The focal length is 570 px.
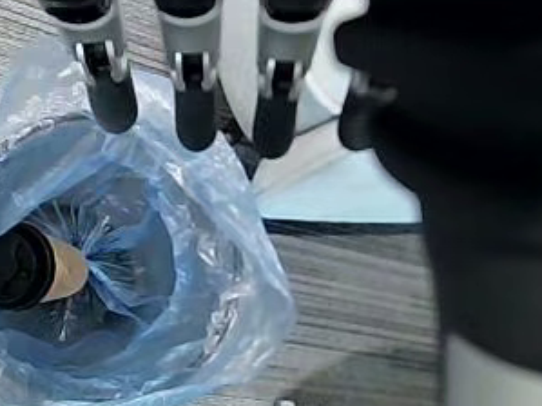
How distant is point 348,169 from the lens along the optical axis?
0.55 metres

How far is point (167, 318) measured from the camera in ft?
1.60

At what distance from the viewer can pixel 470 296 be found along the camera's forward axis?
0.07 metres

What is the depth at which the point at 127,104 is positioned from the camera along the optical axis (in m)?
0.18

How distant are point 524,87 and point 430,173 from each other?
1.4 centimetres

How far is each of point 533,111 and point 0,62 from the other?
67.5cm

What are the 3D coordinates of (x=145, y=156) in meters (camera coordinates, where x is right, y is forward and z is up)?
(-0.103, 0.469, 0.038)

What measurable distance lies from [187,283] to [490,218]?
0.46m

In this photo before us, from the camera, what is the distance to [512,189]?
5.6 centimetres

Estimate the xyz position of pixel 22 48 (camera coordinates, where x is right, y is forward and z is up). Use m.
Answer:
(-0.276, 0.645, 0.172)

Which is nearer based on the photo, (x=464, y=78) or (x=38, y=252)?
(x=464, y=78)

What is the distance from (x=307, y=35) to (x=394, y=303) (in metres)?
0.71

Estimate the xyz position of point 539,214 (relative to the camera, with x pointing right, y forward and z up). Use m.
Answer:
(0.026, 0.055, -0.001)

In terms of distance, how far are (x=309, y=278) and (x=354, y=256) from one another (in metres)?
0.08

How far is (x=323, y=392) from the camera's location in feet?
2.40

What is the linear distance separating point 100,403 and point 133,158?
0.19m

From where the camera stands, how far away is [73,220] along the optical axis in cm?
56.1

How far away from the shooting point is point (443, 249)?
0.217 feet

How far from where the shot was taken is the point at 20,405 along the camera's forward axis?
1.228 ft
